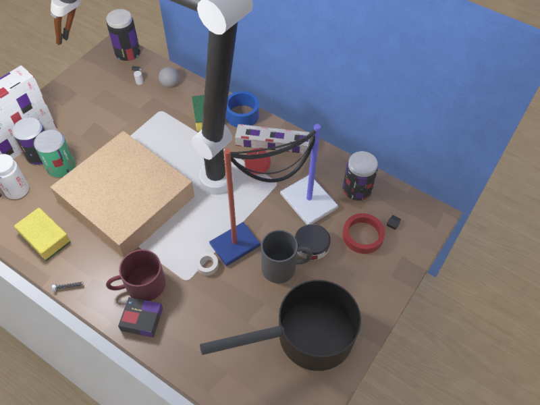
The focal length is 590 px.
Input: Need to know the nearer one: the jar at (123, 34) or the box at (140, 317).
Output: the box
Input: In the actual world, the jar at (123, 34) is how far from the spot at pixel (131, 175)? [m]
Output: 0.5m
Input: please estimate depth for the mug at (140, 273)
[m]
Output: 1.4m
Input: For this image, is the spot at pixel (337, 315) less than 2m away from the camera? Answer yes or no.
Output: yes
Input: Tell me how far into the scene the spot at pixel (161, 161) sits, measured from the camera. [m]
Output: 1.5m
Input: Find the depth of the spot at pixel (314, 248). [m]
Output: 1.4m
